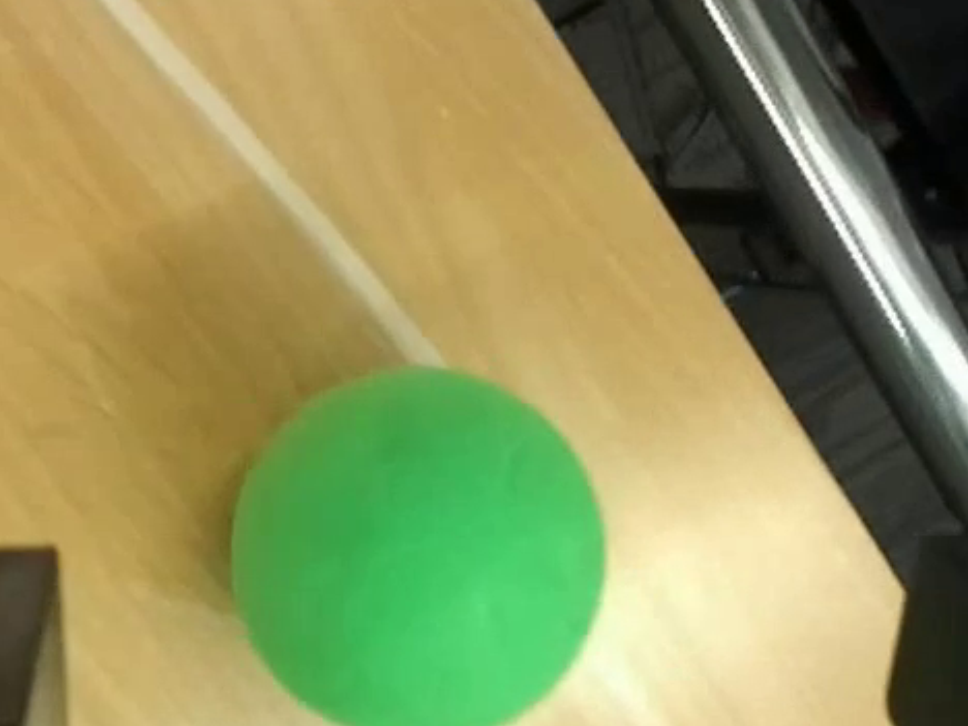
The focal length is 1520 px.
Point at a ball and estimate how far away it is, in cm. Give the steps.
Pixel: (418, 557)
Edge pixels: (287, 424), (552, 689)
Apparent span = sqrt((552 - 287)^2 + (689 - 424)^2) = 375 px
Physical span ≈ 5.9 cm
Depth = focal length * physical span / apparent span = 1520 * 5.9 / 375 = 23.9 cm
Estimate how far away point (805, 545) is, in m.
0.317
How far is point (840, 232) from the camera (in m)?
0.399
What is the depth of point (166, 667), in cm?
26.7
